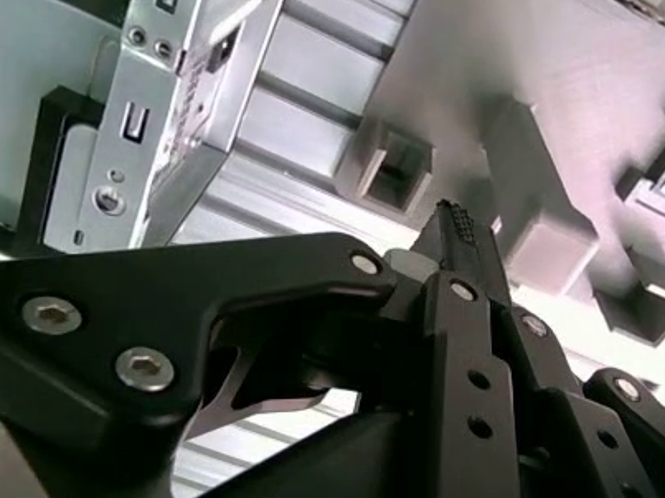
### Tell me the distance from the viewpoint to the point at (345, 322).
Close to 113mm.

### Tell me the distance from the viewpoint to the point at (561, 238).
Close to 216mm.

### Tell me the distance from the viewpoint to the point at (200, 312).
Close to 91mm.

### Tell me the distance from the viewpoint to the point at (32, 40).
Close to 193mm.

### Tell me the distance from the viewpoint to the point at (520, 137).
Close to 298mm.

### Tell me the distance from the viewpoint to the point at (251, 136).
Close to 369mm.

